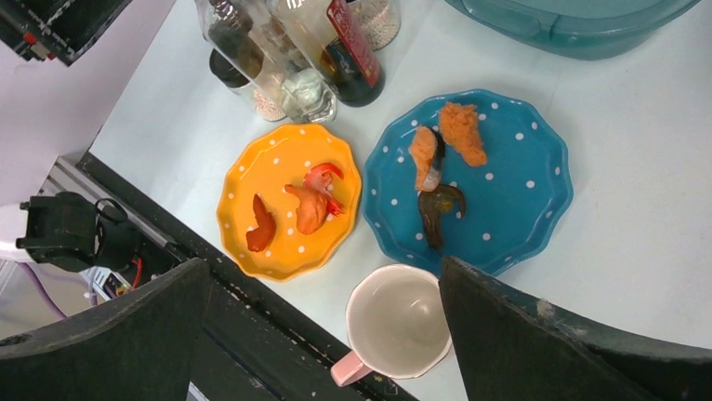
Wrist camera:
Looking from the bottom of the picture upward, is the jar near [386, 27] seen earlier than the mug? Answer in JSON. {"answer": "no"}
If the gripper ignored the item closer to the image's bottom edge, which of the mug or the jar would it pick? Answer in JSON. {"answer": "the jar"}
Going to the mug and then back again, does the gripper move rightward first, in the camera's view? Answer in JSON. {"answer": "yes"}
